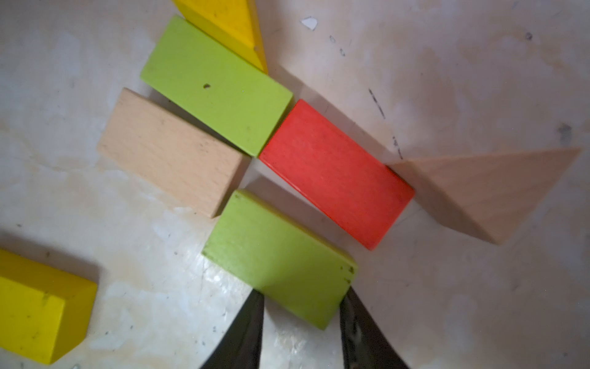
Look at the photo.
Question: From the gripper's perspective, how far above or below its aim is the lime green block at column 280, row 259?
Answer: 2.2 cm up.

Question: What's the left-right and up-down distance between where the gripper is pointing and the tan block at column 172, row 149?
Answer: Slide 5.4 cm left and 5.9 cm up.

Question: Fingers closer to the red block at column 335, row 172 or the yellow triangle at column 229, row 22?
Answer: The red block — that one's closer.

Question: In the wrist-mounted camera's picture, how far above or below the tool's aim does the tan triangle at column 492, row 194 appear?
Answer: Shift 5.3 cm up to line up.

Question: Depth estimate for the tan triangle at column 492, row 194, please.
Answer: I'd estimate 7.0 cm.

Question: How far off is the lime green block at column 280, row 259 from whoever took this picture?
Answer: The lime green block at column 280, row 259 sits about 8.6 cm away.

Question: What is the forward (approach-axis) distance from the jaw tips to the tan block at column 172, row 149?
Answer: Approximately 2.3 cm.

